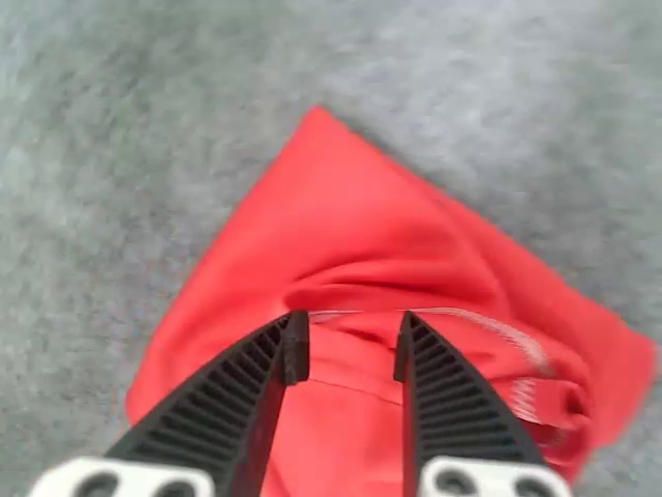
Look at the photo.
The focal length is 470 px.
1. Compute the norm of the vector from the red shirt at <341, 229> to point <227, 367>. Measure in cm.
7.7 cm.
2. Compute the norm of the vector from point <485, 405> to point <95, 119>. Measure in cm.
17.5 cm.
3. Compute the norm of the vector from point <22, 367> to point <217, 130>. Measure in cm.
13.4 cm.
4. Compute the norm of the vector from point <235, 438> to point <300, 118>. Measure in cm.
13.4 cm.
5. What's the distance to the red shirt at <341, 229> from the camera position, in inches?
6.7 in.
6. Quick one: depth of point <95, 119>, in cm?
18.4 cm.
